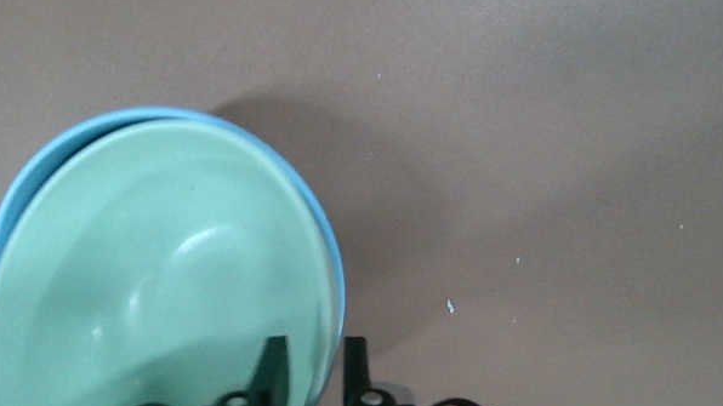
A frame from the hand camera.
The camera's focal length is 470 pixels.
wrist view, how much up or down to line the jaws with the blue bowl located at (27,183)?
a. down: 6.2 centimetres
b. up: 6.2 centimetres
b
If the hand keeps moving straight where it points, how far until the fingertips are level with the blue bowl located at (27,183)? In cm, please.
1.0 centimetres
how much left or right till im lined up with the blue bowl located at (27,183)
a. left: 10.3 centimetres
b. right: 10.3 centimetres
a
